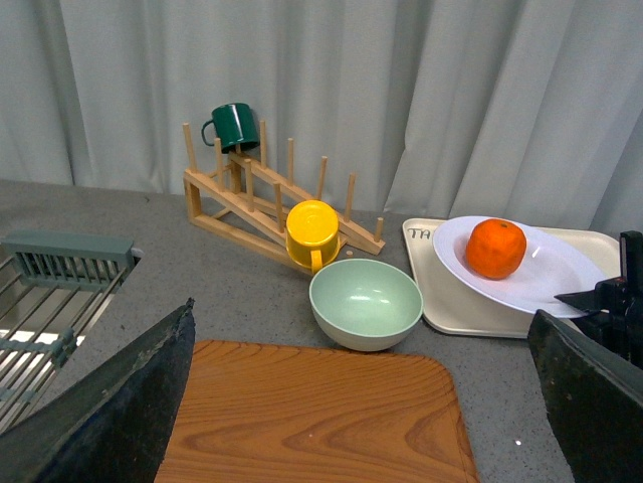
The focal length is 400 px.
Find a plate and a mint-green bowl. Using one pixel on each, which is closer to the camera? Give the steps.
Plate: pixel (555, 269), depth ≈ 60.1 cm
Mint-green bowl: pixel (367, 302), depth ≈ 53.4 cm
Comparison: 53.4 < 60.1
Answer: mint-green bowl
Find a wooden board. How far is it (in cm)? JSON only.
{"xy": [271, 413], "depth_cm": 39.4}
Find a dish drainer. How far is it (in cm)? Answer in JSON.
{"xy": [61, 279], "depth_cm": 64.4}
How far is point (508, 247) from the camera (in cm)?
52.6
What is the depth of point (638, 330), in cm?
37.3
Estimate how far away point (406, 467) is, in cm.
35.6
